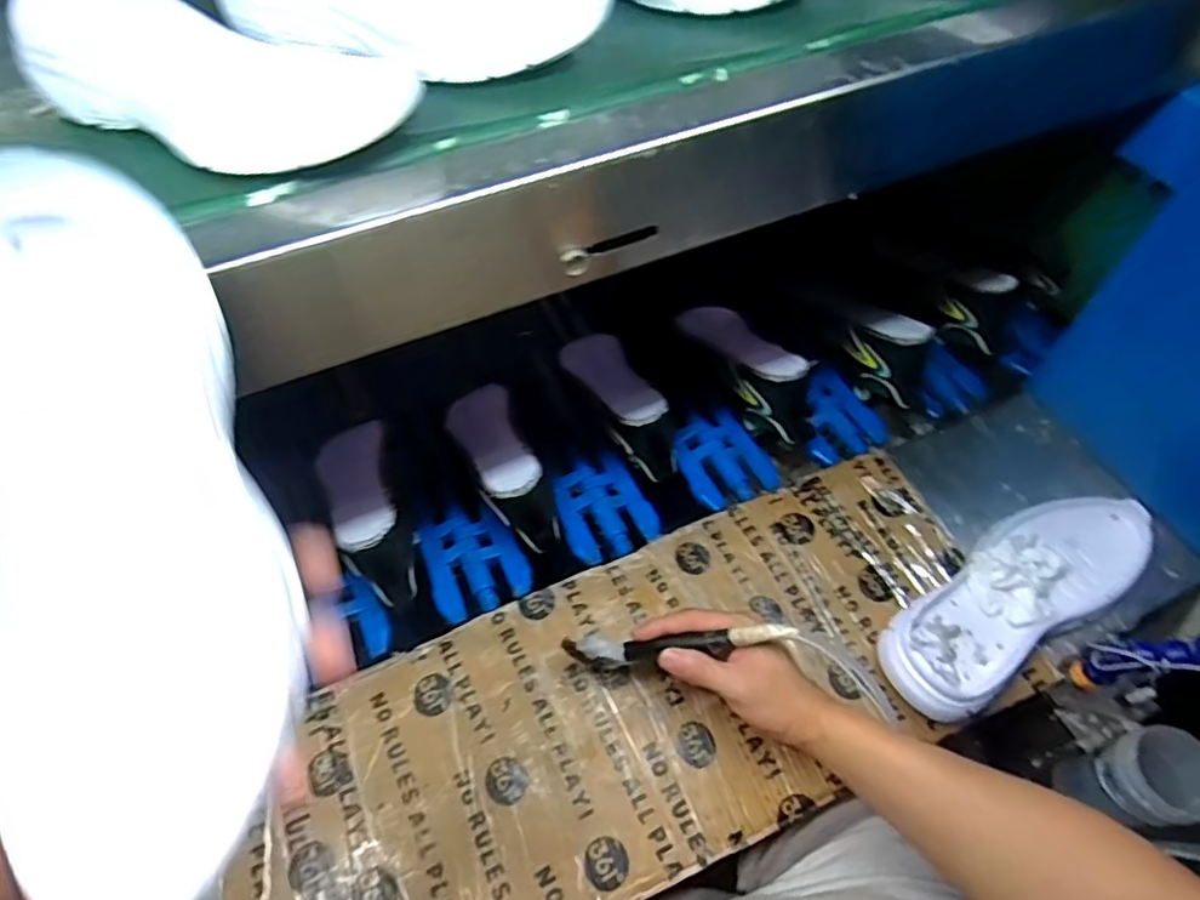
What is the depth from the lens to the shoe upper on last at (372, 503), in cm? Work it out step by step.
Edges: (349, 428), (395, 609)
Actual span across the line of sight ≈ 17.9 cm
Span in the image = √((395 − 349)² + (609 − 428)²) = 187 px
Focal length ≈ 670 px
Depth = focal length × actual span / span in the image = 670 × 17.9 / 187 = 64.1 cm
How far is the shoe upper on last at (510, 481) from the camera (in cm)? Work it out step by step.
Edges: (469, 393), (547, 556)
Actual span across the line of sight ≈ 18.5 cm
Span in the image = √((547 − 469)² + (556 − 393)²) = 181 px
Depth = focal length × actual span / span in the image = 670 × 18.5 / 181 = 68.5 cm
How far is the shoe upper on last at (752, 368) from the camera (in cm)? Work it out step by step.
Edges: (700, 307), (804, 445)
Actual span across the line of sight ≈ 18.7 cm
Span in the image = √((804 − 700)² + (445 − 307)²) = 173 px
Depth = focal length × actual span / span in the image = 670 × 18.7 / 173 = 72.4 cm
